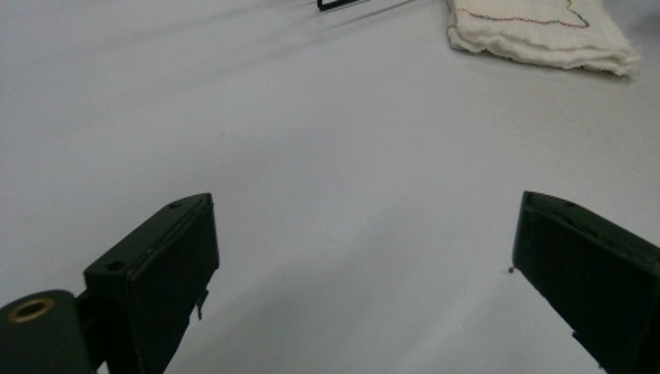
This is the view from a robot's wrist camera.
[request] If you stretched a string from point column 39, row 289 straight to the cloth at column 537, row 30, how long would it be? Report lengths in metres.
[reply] 0.330
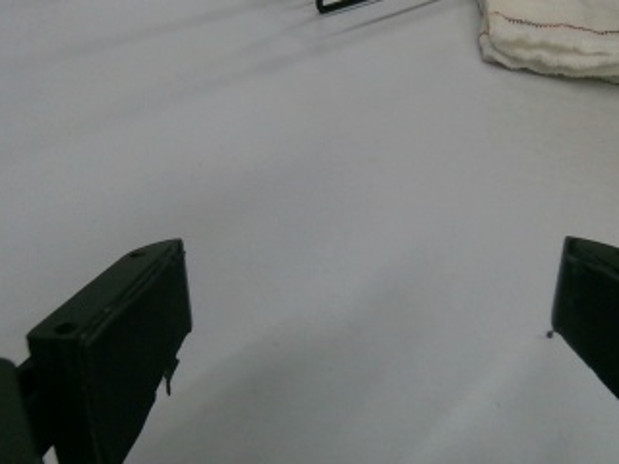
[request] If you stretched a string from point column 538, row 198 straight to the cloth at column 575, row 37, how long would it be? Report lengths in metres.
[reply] 0.131
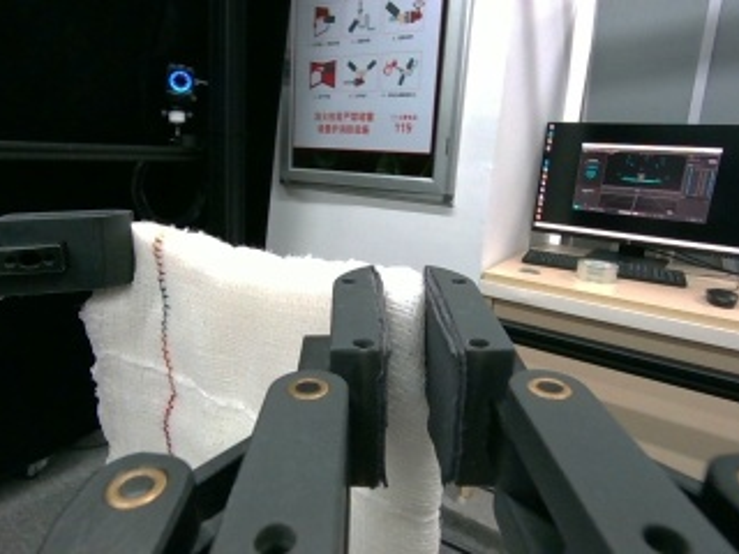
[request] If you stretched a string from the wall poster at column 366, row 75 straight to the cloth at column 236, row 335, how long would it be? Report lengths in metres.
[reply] 1.452
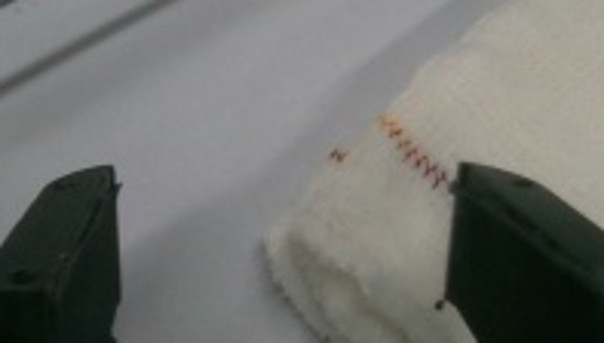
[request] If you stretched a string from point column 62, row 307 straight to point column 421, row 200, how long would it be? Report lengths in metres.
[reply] 0.076
